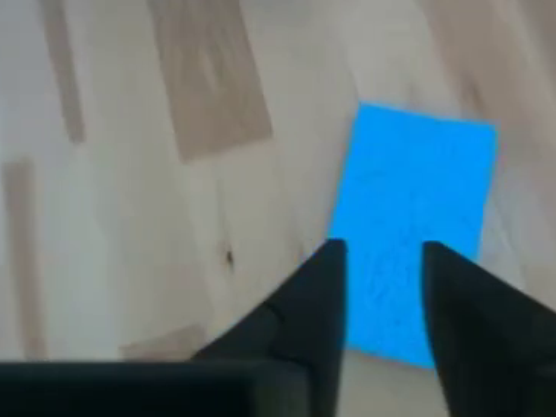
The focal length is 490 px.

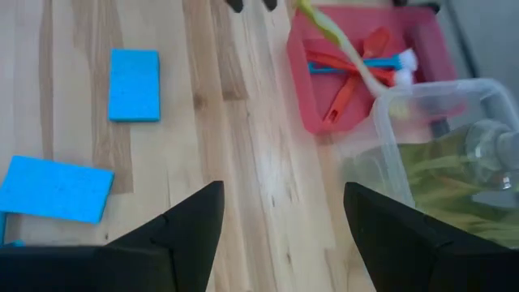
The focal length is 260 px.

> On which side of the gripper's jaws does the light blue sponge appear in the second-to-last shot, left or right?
right
